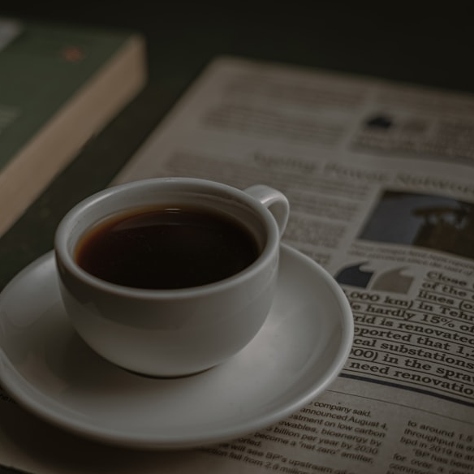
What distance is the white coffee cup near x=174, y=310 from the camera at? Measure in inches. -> 19.1in.
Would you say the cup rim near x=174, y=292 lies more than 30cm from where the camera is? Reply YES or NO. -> YES.
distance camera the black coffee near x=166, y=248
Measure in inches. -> 21.0in.
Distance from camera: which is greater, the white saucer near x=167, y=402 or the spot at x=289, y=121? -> The spot at x=289, y=121.
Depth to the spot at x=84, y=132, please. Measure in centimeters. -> 76.0cm.
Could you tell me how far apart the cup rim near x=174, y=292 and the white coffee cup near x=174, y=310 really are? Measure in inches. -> 0.3in.
